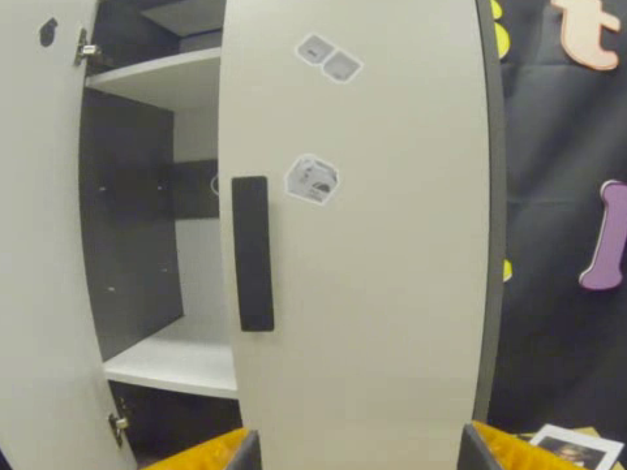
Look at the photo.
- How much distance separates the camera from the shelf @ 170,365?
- 50.7 cm
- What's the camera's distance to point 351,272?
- 37.6 cm
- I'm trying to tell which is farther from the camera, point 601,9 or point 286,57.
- point 601,9
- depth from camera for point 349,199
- 37.0 cm
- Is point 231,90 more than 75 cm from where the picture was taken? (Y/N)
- N
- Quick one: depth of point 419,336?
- 37.8 cm
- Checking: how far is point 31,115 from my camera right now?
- 37.3 cm
